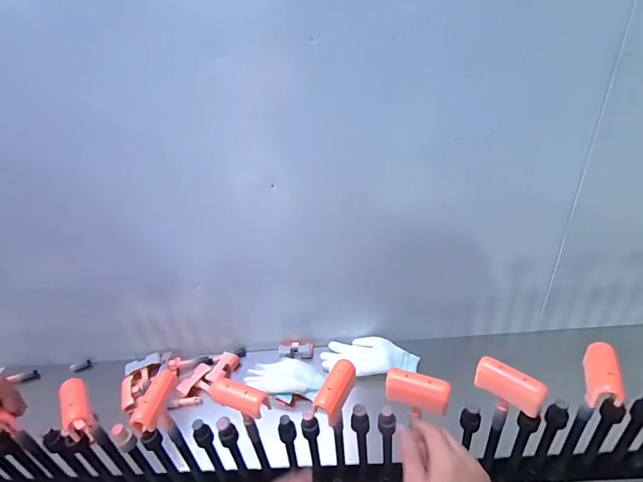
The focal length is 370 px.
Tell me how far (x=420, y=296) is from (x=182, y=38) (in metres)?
1.058

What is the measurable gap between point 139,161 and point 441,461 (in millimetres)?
1192

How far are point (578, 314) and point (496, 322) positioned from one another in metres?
0.169

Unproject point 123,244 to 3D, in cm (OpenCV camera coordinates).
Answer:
(-66.4, 1.3, 123.0)

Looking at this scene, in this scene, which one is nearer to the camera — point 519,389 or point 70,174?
point 519,389

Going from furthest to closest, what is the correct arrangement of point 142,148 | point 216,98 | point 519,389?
point 216,98
point 142,148
point 519,389

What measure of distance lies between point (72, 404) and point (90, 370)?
0.494 m

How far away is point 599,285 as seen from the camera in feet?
2.484

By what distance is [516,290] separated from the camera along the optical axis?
2.544 ft

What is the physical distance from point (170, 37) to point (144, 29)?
0.308 ft

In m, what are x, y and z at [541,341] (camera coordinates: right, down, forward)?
(0.513, 0.234, 0.847)

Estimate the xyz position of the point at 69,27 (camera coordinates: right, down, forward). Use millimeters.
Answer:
(-571, -484, 832)

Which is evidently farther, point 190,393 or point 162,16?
point 162,16

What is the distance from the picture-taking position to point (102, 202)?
3.706 feet

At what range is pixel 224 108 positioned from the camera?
1.394 metres

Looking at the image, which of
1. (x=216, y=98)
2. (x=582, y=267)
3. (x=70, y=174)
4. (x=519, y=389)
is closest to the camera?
(x=519, y=389)

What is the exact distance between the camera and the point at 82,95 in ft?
3.112

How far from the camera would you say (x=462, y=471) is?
346 millimetres

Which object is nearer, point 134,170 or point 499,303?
point 499,303

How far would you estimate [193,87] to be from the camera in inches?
50.08

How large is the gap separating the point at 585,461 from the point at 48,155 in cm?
128.4

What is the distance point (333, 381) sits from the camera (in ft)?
1.539

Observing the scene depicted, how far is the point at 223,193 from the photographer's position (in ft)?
4.794
